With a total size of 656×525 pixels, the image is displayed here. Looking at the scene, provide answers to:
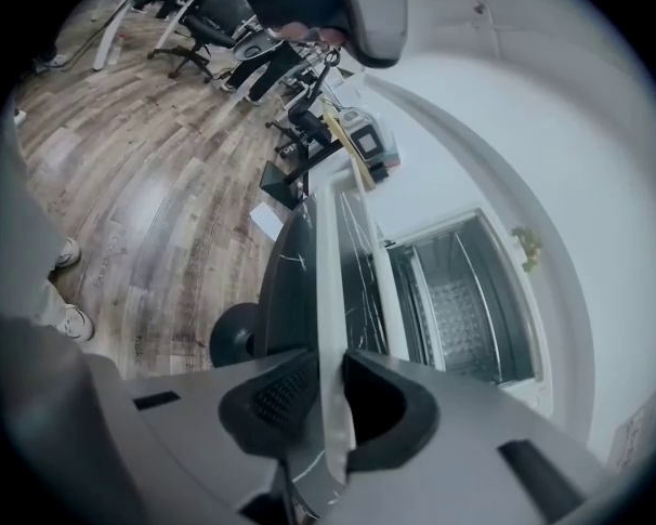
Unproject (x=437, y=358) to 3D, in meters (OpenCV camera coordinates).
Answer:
(0.200, 0.176, 0.234)

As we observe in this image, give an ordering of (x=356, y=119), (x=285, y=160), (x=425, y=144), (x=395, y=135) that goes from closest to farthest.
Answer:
(x=356, y=119), (x=425, y=144), (x=395, y=135), (x=285, y=160)

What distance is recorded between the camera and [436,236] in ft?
1.023

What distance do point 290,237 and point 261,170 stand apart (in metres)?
1.424

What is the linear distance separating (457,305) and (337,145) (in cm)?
125.4

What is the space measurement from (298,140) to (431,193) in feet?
5.233

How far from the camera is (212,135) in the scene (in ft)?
2.878

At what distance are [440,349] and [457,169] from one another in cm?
112.1

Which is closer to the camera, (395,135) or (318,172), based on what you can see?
(395,135)

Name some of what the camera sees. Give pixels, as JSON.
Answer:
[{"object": "white door handle", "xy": [326, 272]}]

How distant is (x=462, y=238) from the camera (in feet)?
0.931

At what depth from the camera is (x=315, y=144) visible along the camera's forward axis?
191.2cm

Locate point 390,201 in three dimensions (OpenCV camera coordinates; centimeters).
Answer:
(41.0, -40.6, 100.7)

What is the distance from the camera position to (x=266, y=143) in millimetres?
1407

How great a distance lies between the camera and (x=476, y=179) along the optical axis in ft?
2.300

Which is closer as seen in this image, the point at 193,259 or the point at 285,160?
the point at 193,259

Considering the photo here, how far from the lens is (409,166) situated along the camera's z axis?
3.306ft

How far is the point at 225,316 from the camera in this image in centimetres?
67.1
